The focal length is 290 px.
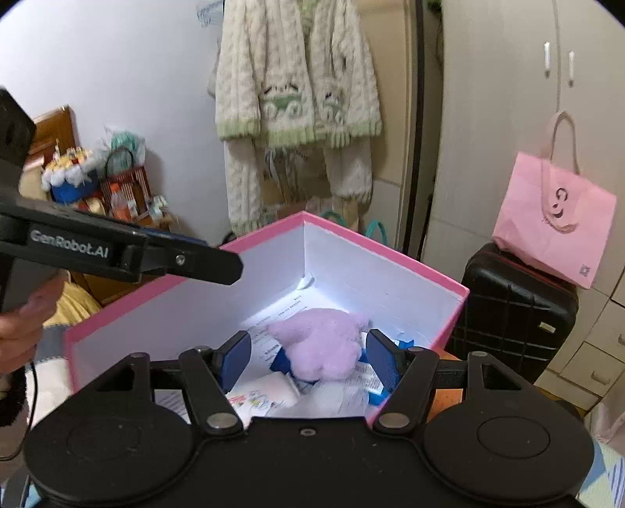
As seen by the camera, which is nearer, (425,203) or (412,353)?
(412,353)

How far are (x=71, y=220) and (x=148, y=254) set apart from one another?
0.039 meters

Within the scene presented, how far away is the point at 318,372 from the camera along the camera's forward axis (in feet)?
0.722

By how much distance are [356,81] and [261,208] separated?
543 millimetres

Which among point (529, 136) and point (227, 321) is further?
point (529, 136)

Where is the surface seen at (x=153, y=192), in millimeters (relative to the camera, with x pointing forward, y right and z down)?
(1217, -733, -375)

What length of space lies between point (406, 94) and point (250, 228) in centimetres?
73.3

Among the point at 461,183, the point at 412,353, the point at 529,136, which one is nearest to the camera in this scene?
the point at 412,353

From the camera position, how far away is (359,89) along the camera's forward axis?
2.667 ft

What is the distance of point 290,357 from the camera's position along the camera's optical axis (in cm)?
23.8

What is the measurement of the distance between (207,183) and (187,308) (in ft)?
4.175

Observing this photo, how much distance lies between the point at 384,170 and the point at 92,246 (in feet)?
3.719

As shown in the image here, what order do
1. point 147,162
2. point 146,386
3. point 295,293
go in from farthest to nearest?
point 147,162 > point 295,293 > point 146,386

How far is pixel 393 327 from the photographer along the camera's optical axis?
0.298 m

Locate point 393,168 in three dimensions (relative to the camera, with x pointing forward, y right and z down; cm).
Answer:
(104.3, 33.4, -39.9)

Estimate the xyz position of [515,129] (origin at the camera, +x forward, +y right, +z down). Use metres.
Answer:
(0.572, 0.566, -0.386)

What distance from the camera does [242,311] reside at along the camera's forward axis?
330 mm

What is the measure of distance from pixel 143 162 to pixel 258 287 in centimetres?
106.0

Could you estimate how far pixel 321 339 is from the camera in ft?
0.792

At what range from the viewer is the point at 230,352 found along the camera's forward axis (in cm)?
10.8

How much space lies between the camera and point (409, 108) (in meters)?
0.874

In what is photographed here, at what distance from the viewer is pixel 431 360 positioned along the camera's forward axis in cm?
9.1
